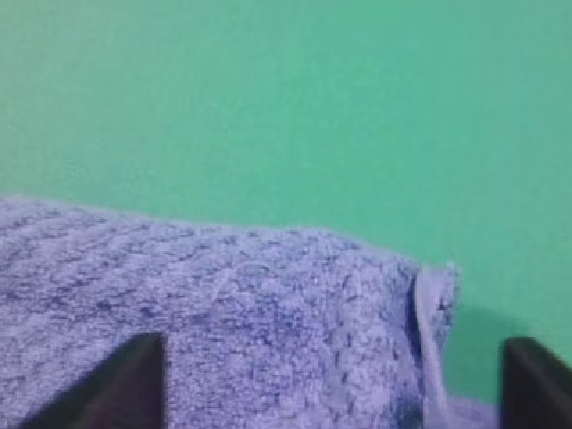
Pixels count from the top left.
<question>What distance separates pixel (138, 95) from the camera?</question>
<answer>About 31.9 centimeters.</answer>
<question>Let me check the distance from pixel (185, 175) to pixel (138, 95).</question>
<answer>About 3.6 centimeters.</answer>
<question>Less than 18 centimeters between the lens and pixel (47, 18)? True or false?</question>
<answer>False.</answer>
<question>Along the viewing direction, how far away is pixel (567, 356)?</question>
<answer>About 29.5 centimeters.</answer>
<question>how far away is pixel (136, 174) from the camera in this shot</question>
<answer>About 31.0 centimeters.</answer>
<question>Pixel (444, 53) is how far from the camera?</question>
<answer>About 32.5 centimeters.</answer>
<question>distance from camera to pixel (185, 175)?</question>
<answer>About 31.1 centimeters.</answer>
